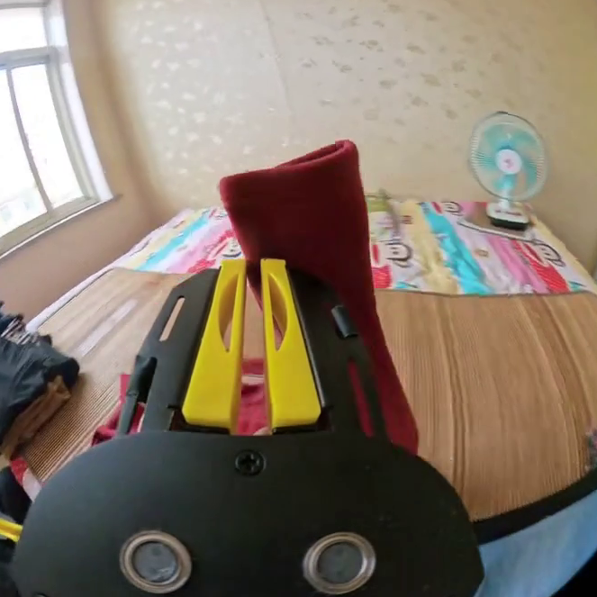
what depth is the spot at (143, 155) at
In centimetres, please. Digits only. 151.4
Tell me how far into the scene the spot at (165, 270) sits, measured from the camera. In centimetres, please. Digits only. 102.9
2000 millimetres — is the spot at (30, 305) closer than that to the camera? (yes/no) yes
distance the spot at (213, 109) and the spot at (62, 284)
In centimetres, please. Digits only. 155.9
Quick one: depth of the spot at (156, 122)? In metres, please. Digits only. 1.327
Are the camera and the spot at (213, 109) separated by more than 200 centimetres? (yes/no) no
